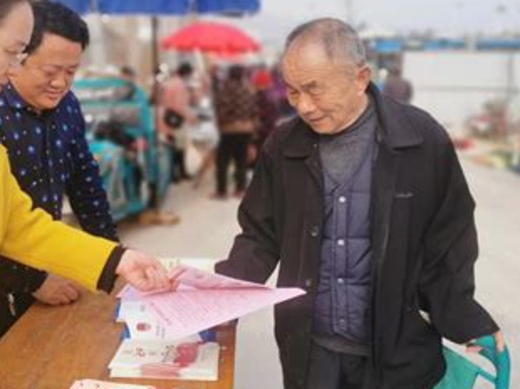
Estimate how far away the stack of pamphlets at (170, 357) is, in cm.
145.1
